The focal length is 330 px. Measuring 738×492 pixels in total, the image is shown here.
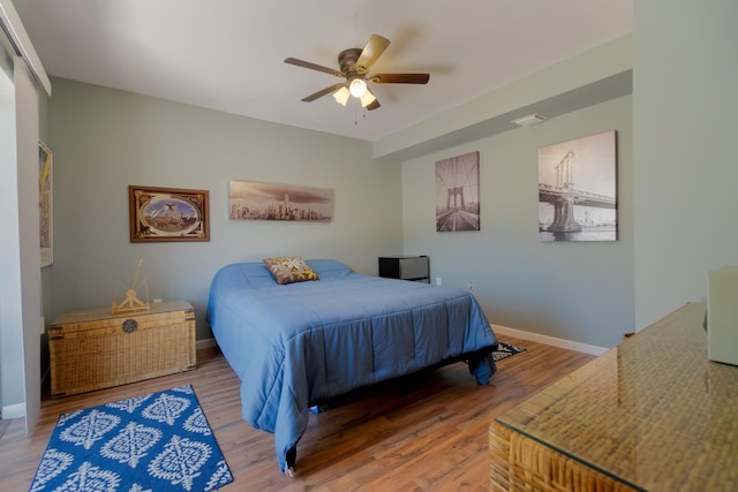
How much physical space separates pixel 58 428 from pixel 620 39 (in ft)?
14.7

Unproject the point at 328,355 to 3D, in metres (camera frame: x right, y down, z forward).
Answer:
(-0.23, 0.60, 1.83)

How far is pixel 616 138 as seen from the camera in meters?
2.85

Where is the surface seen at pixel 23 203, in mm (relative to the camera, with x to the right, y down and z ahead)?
(-1987, -245, 1913)

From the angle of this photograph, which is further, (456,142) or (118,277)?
(456,142)

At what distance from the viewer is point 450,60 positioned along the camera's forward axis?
8.72ft

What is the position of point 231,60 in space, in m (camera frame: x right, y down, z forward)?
(-1.09, -1.46, 2.62)

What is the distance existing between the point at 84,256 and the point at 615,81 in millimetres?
4606

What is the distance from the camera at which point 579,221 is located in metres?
3.11

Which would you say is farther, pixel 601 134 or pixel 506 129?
pixel 506 129

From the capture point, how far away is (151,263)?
324 cm

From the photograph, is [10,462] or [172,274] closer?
[10,462]

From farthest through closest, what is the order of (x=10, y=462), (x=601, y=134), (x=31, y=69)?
(x=601, y=134) → (x=31, y=69) → (x=10, y=462)

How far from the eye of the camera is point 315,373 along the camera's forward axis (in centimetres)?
177

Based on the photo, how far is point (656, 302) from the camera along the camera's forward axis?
1.31 meters

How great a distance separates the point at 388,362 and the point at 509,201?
2501 mm

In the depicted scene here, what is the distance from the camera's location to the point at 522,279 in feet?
11.8

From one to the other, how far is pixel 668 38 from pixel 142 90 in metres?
3.80

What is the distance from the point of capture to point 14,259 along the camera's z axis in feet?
6.37

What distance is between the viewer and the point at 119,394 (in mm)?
2441

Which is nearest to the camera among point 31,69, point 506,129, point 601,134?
point 31,69

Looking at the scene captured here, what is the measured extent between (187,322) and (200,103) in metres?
2.20

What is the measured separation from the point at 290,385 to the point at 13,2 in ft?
9.02
